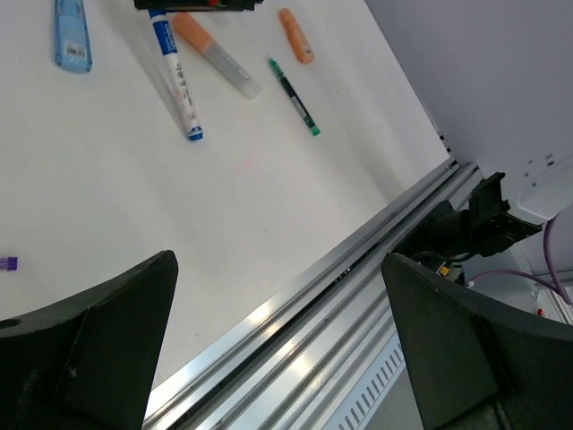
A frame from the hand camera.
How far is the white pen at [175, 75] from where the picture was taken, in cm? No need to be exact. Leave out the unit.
33
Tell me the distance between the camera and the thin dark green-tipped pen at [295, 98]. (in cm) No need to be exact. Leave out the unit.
45
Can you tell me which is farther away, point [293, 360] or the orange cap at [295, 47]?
orange cap at [295, 47]
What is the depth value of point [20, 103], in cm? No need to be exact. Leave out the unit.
27
